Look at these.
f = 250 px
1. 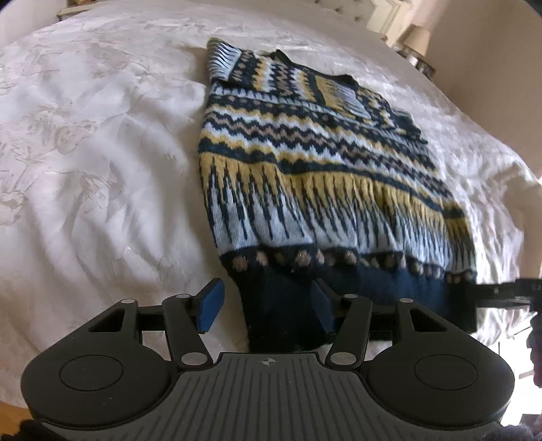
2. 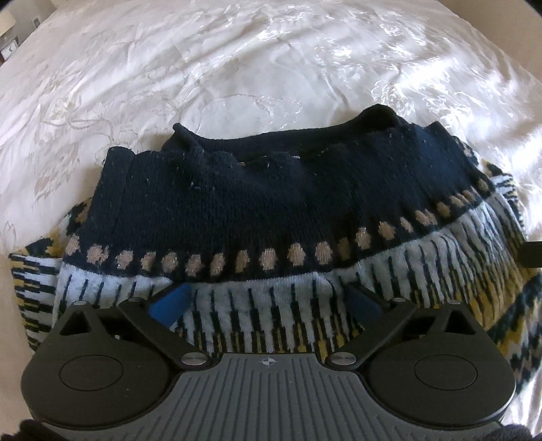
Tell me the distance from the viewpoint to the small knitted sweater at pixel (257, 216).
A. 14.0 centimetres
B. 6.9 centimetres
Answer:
A
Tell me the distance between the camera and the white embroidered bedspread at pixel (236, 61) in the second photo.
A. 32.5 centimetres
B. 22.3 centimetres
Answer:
B
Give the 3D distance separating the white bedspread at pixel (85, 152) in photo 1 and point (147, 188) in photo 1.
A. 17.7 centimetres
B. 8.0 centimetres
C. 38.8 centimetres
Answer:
B
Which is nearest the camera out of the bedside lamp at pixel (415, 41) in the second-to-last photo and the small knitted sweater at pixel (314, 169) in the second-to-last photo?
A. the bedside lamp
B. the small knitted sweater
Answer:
B
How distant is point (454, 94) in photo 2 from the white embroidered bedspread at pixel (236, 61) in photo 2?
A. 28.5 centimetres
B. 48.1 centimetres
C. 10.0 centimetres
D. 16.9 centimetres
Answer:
A
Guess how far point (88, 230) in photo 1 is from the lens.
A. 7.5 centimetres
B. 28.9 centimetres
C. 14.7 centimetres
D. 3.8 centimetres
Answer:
C
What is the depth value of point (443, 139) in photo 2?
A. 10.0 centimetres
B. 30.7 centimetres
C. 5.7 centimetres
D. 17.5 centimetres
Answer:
D
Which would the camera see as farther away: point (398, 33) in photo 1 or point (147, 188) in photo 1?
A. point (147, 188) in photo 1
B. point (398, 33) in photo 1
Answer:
B
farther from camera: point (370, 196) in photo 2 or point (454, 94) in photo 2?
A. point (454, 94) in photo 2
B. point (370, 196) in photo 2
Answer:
A
